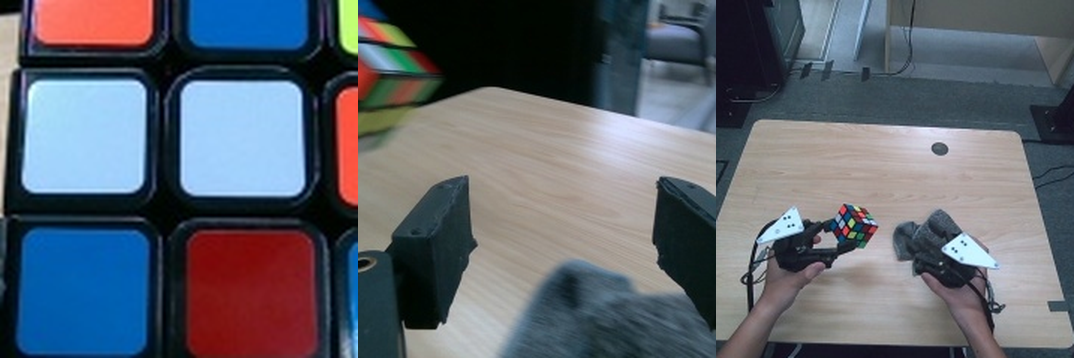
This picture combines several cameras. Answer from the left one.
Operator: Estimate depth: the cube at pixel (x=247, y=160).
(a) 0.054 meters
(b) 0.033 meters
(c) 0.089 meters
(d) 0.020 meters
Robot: c
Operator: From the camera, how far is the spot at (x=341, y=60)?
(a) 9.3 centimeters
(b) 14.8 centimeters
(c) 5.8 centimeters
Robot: a
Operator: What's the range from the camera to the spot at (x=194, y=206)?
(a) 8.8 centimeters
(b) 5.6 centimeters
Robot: a
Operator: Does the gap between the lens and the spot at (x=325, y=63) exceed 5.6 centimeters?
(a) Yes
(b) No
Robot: a
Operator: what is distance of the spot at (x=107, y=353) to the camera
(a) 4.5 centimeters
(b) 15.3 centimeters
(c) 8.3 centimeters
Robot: c
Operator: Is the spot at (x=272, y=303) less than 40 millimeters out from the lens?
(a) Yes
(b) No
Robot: b
